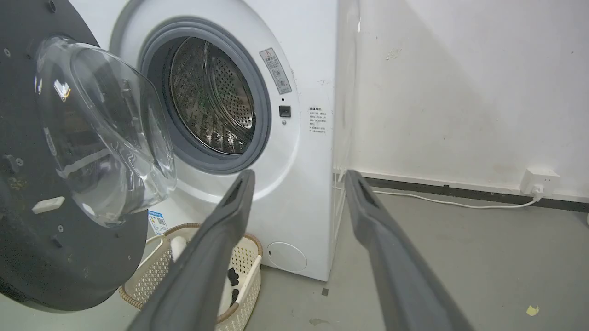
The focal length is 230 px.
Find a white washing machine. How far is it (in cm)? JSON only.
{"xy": [246, 61], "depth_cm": 41.2}
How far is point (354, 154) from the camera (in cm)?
98.2
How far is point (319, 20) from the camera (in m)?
0.33
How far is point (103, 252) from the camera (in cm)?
28.0
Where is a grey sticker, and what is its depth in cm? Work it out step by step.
Pixel: (268, 55)
Edge pixels: (266, 50), (287, 92)
Apparent size = √((287 - 266)² + (92 - 50)²) = 47 px
Actual size ≈ 8.0 cm
Depth = focal length · actual size / apparent size = 230 · 8.0 / 47 = 39.1 cm
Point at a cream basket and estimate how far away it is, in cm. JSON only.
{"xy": [138, 288], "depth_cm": 52.7}
